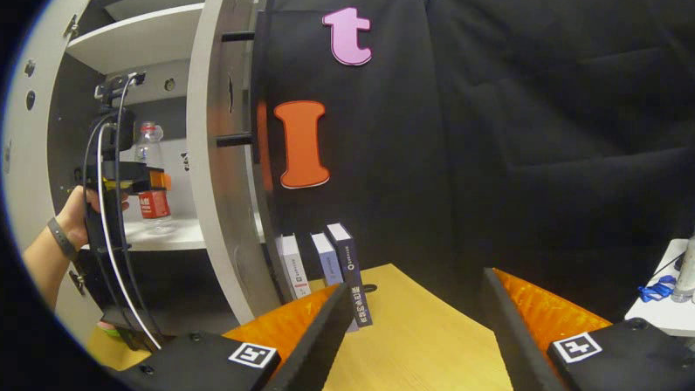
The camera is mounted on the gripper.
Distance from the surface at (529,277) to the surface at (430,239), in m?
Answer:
0.399m.
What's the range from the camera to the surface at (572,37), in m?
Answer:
0.463m.
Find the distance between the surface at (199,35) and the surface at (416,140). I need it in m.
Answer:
0.826m.
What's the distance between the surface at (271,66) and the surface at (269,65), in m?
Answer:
0.007m.
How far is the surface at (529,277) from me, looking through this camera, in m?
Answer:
0.785m.
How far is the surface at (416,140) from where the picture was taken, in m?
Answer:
0.900m.
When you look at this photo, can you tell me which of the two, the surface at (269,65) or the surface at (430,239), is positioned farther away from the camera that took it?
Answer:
The surface at (430,239).
